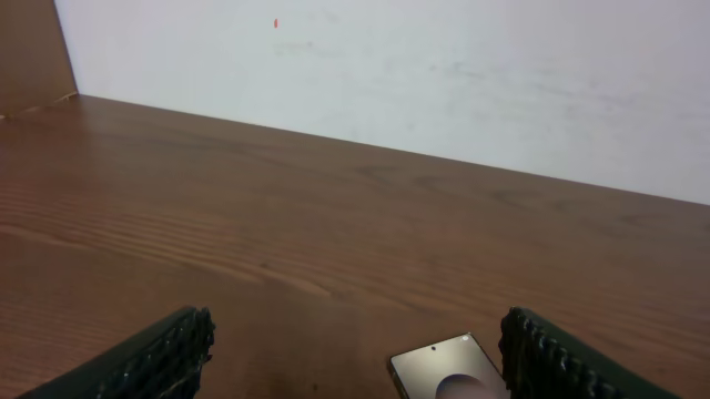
For the fingertips to be even with the phone at 445,370, the arm must advance 109 millimetres.
Viewed through the wrist-mounted camera, the phone at 445,370 is displaced vertically from the gripper's boresight by 154 millimetres down.
Horizontally, the phone at 445,370 is offset from the gripper to the right.
